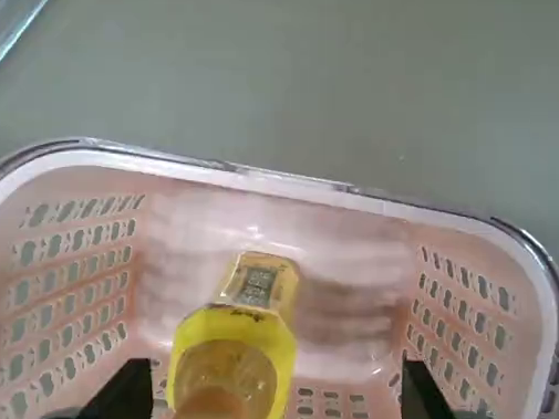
| the spot at pixel (520,166) depth estimate | 361 millimeters. |
| the spot at pixel (207,156) ↔ the spot at pixel (520,166) distance | 269 millimeters. |
| the spot at pixel (72,333) behind the spot at pixel (255,394) (depth) | 115 millimeters. |
| depth diff the spot at pixel (511,16) - the spot at pixel (247,411) | 181 millimeters. |
